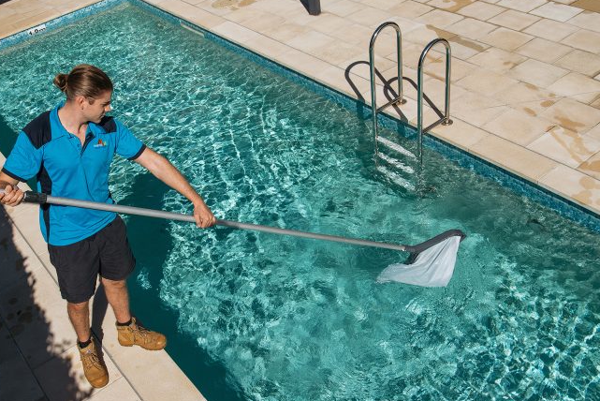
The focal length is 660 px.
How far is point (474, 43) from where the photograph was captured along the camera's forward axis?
28.4 feet

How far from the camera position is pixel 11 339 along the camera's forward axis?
5344 mm

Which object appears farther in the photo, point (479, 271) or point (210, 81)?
point (210, 81)

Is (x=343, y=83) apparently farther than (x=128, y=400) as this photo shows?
Yes

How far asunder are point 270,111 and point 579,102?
11.7 feet

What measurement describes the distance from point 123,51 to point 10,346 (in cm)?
634

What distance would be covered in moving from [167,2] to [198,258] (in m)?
6.47

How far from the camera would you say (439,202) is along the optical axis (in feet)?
21.8

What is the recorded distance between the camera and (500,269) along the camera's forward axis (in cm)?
589

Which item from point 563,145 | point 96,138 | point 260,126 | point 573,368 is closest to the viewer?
point 96,138

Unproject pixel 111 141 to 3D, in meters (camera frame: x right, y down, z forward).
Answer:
(-1.22, -0.39, 4.21)

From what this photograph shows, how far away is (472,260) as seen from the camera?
5.97 m

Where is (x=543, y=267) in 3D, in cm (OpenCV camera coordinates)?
(209, 57, 586)

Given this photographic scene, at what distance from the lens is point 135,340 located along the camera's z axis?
5.14m

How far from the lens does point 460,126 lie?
7149mm

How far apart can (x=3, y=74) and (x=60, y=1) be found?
258cm

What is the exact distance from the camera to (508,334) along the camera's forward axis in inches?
210

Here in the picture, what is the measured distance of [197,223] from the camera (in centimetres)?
442

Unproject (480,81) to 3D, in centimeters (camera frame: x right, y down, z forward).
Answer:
(210, -138, 784)

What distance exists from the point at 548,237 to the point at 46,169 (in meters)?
4.35

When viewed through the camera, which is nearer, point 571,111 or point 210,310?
point 210,310

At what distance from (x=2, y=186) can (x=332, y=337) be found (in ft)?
9.47

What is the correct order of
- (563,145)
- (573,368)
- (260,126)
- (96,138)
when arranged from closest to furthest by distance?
(96,138) < (573,368) < (563,145) < (260,126)
